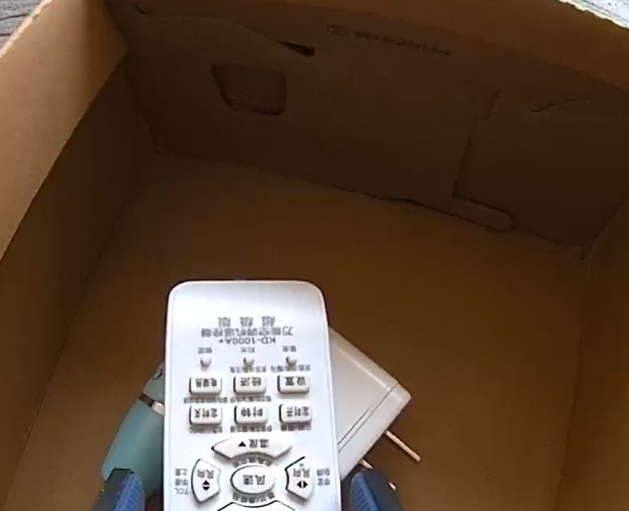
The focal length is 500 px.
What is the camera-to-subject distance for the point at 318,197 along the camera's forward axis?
0.219 metres

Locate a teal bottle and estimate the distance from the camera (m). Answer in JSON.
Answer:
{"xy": [133, 437], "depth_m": 0.147}

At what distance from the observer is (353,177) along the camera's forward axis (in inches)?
8.40

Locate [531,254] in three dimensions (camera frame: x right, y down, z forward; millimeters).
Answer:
(96, -4, 206)

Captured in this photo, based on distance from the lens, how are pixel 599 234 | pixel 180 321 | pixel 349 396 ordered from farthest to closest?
pixel 599 234
pixel 349 396
pixel 180 321

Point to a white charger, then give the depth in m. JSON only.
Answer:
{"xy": [367, 398], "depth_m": 0.150}

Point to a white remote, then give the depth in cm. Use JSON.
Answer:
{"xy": [254, 503], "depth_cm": 10.3}

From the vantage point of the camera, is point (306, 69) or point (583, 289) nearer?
point (306, 69)

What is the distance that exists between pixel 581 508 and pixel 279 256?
0.153 m

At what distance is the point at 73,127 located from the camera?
152mm

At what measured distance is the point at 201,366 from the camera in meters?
0.122

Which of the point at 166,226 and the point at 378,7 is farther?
the point at 166,226

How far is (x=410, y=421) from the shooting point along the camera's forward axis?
174 millimetres

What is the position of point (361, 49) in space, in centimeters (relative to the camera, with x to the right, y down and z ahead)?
(1.7, -7.0, 15.8)

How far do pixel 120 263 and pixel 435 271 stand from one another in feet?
0.441

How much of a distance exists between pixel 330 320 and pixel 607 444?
115mm

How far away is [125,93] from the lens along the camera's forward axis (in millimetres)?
193

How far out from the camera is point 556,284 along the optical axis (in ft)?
0.653

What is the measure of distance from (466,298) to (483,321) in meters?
0.012

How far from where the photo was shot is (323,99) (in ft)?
0.599
